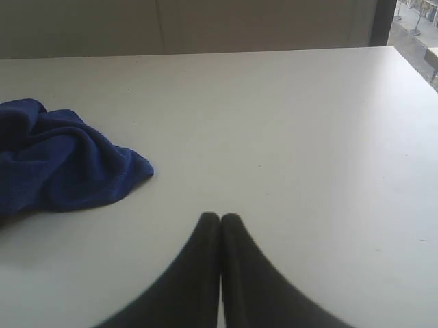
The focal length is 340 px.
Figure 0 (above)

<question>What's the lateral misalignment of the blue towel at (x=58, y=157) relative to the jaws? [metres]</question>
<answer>0.158 m left</answer>
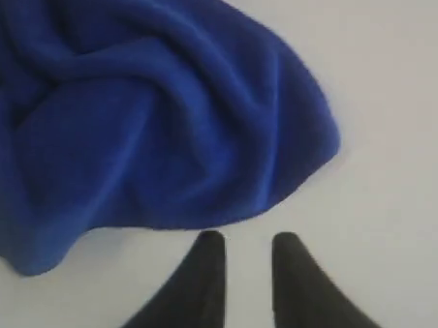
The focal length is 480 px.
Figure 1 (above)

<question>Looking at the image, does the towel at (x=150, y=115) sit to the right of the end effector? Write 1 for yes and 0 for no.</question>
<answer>0</answer>
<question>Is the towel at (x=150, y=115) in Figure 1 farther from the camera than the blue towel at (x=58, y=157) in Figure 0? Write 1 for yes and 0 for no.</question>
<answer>0</answer>
